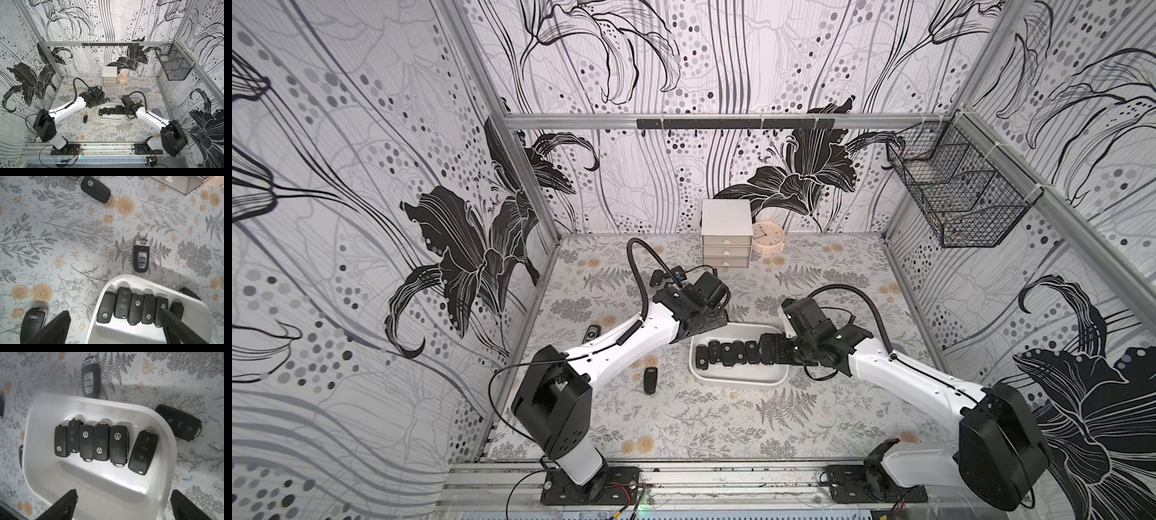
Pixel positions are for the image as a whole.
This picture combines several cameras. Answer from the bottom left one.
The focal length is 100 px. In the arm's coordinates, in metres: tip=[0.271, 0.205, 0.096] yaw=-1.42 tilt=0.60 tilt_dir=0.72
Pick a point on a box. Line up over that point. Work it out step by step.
Box: at (35, 415)
Going straight down, the gripper lands at: (138, 474)
Error right in the image ≈ -0.180 m
Error up in the image ≈ 0.092 m
Image right, in the arm's axes = (cos(yaw), sin(yaw)) = (cos(-1.42), sin(-1.42)) = (0.150, -0.989)
Image up, in the arm's axes = (-sin(yaw), cos(yaw)) = (0.989, 0.150)
Move = error right * image right + error up * image up = -0.180 * (0.150, -0.989) + 0.092 * (0.989, 0.150) = (0.064, 0.192) m
Goal = tip + move = (0.271, 0.205) + (0.064, 0.192) = (0.335, 0.397) m
Distance to move = sqrt(0.064^2 + 0.192^2) = 0.202 m
Lined up to begin with (within 0.02 m)? 0.202 >= 0.02, so no
